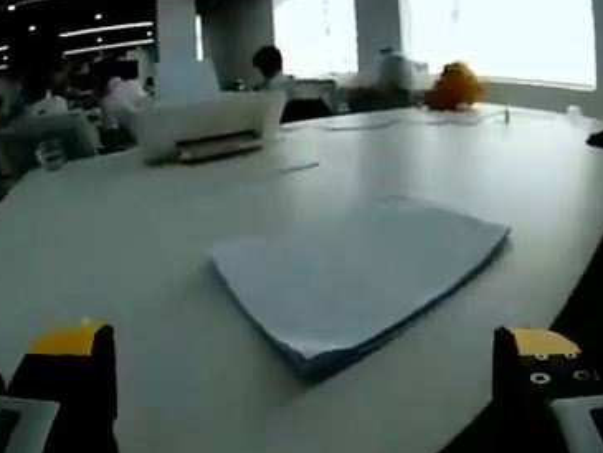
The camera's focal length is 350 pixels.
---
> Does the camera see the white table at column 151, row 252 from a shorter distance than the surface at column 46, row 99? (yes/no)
yes
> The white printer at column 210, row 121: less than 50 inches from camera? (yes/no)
yes
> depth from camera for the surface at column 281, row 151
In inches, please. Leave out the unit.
35.2
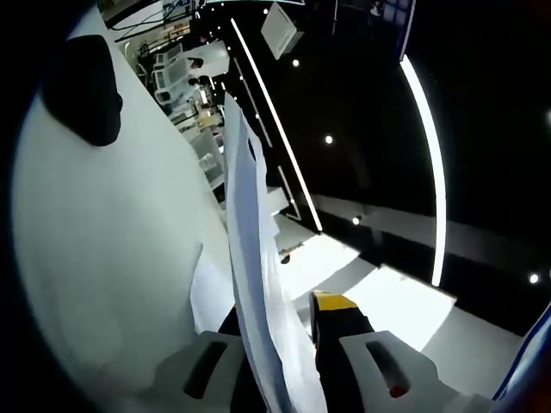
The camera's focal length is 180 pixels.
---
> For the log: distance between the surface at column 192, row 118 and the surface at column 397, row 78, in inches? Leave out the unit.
147.1
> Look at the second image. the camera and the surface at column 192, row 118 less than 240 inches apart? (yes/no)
yes
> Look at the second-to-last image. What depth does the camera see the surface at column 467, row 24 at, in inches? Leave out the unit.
86.2
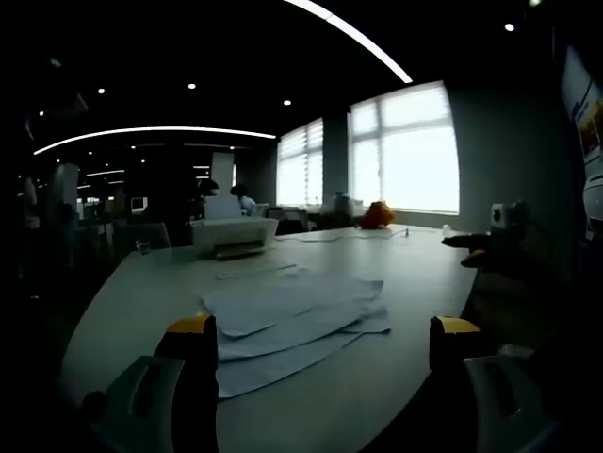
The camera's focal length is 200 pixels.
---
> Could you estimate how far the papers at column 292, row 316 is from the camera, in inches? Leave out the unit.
14.9
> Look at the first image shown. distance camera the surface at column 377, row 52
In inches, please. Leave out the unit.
118.6
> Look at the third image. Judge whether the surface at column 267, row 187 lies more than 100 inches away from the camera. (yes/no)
yes
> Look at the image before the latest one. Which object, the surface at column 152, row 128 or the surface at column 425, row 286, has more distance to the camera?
surface at column 425, row 286
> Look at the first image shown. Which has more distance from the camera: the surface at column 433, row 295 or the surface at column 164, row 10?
surface at column 164, row 10
